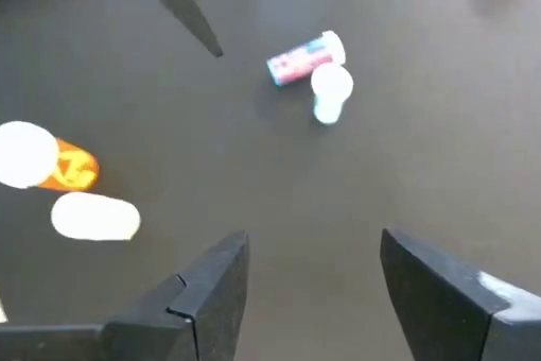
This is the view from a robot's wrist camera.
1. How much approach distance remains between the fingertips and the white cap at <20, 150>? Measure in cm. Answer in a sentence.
Measured along the approach axis, the fingertips are short of the white cap at <20, 150> by 13.9 centimeters.
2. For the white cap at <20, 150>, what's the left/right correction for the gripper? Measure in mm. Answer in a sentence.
To line the gripper up with the white cap at <20, 150>, it needs to move 201 millimeters left.
